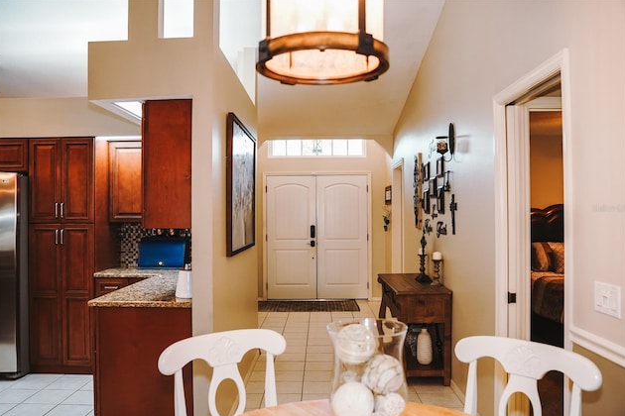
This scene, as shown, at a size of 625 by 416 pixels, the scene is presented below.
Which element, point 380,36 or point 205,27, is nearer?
point 380,36

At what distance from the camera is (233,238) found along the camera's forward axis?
8.80 ft

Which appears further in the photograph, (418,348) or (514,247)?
(418,348)

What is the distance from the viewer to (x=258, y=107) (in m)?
4.93

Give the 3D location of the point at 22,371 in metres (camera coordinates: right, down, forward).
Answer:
(-2.49, 1.41, 3.41)

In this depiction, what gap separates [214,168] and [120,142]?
71.1 inches

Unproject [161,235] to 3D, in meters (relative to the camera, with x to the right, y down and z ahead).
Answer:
(-1.50, 0.27, 3.95)

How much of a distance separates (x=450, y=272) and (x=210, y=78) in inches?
91.2

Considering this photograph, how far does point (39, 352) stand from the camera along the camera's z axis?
11.4 feet

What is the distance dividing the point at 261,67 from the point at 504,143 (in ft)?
5.71

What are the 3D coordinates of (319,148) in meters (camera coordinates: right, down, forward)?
(0.12, -0.97, 6.48)

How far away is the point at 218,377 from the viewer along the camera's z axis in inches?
64.2

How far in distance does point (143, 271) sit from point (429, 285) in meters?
2.52

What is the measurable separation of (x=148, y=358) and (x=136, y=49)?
1.84 meters

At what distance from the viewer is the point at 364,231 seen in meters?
6.39

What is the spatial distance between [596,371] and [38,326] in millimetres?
4011

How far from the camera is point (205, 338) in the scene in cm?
164

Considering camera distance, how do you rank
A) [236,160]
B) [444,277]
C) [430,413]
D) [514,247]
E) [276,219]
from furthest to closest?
1. [276,219]
2. [444,277]
3. [236,160]
4. [514,247]
5. [430,413]

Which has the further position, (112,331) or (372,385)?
(112,331)

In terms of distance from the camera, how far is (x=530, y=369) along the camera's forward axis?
1.49 m

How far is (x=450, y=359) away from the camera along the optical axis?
10.5 feet

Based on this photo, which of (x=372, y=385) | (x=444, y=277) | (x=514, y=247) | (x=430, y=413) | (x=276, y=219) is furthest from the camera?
(x=276, y=219)

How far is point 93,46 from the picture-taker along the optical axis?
240 cm
